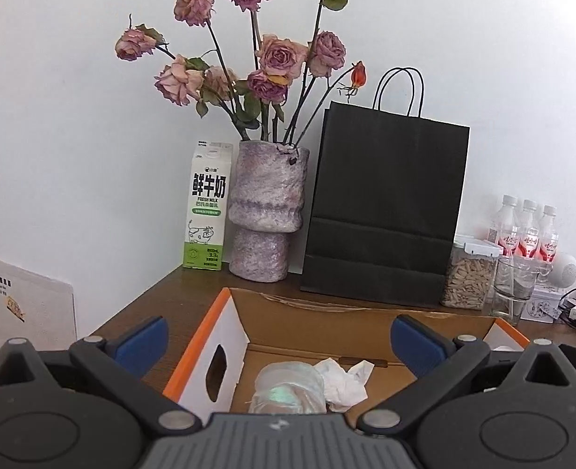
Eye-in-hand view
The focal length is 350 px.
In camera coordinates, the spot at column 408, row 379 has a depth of 13.6 inches.
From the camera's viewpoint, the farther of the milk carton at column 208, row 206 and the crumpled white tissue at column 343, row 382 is the milk carton.
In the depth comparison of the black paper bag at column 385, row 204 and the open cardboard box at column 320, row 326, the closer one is the open cardboard box.
